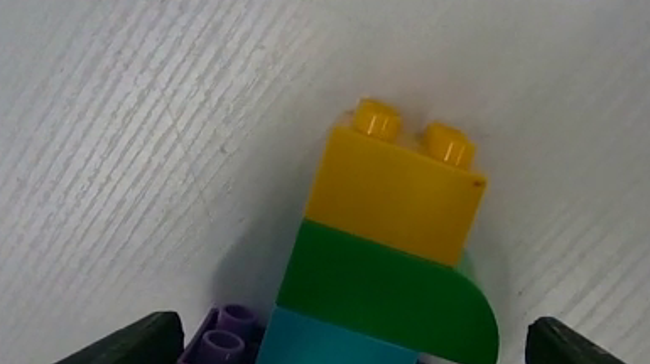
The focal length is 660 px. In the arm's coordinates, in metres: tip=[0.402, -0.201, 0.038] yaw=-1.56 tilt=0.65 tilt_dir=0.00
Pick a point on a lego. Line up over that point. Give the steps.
Lego: at (397, 189)
Going straight down, the gripper lands at: (349, 329)
Offset right in the image ≈ 0.010 m
Offset up in the image ≈ 0.034 m
Image right, in the arm's axes = (cos(yaw), sin(yaw)) = (cos(-1.56), sin(-1.56)) = (0.011, -1.000)
Image up, in the arm's axes = (-sin(yaw), cos(yaw)) = (1.000, 0.011)
Move = offset right * image right + offset up * image up = 0.010 * (0.011, -1.000) + 0.034 * (1.000, 0.011) = (0.034, -0.010) m
Target = tip + move = (0.402, -0.201) + (0.034, -0.010) = (0.436, -0.211) m
Distance to move = sqrt(0.034^2 + (-0.010)^2) = 0.035 m
Already lined up (within 0.02 m)? 0.035 >= 0.02, so no
